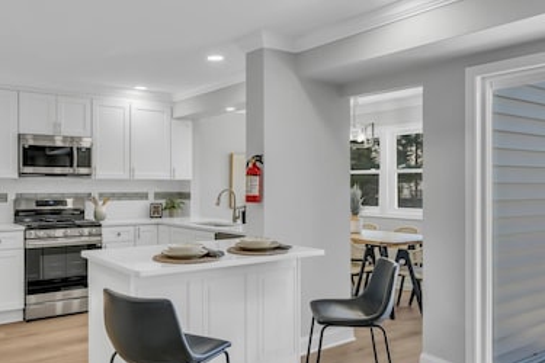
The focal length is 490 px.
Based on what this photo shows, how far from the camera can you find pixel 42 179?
5353 mm

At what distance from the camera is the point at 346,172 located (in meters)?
4.36

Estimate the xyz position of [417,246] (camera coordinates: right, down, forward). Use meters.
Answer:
(1.67, 0.76, 5.95)

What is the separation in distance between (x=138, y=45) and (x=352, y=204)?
3.19 m

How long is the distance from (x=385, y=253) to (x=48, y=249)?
352cm

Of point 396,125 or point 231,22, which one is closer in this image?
point 231,22

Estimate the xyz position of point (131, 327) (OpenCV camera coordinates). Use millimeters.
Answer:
(-595, 615, 2012)

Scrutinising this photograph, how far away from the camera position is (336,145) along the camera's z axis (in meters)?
4.28

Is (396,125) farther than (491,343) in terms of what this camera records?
Yes

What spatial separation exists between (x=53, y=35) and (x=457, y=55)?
2905mm

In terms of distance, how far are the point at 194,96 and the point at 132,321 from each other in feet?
13.7

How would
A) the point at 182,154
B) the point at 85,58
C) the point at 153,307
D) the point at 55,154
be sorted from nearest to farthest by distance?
the point at 153,307 → the point at 85,58 → the point at 55,154 → the point at 182,154

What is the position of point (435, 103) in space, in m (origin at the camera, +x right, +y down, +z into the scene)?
(1.11, -0.54, 3.53)

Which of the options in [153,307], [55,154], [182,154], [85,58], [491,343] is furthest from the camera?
[182,154]

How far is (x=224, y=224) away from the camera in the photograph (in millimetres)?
5569

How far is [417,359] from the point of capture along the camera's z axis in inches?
153

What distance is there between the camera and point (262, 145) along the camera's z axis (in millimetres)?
3736

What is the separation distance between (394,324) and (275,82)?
2.64 meters

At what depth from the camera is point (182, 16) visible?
332 cm

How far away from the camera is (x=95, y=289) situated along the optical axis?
2833 millimetres

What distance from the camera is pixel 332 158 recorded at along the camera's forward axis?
13.9ft

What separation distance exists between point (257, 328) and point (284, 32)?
2.14 meters

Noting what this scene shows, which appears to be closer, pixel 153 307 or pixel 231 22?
pixel 153 307
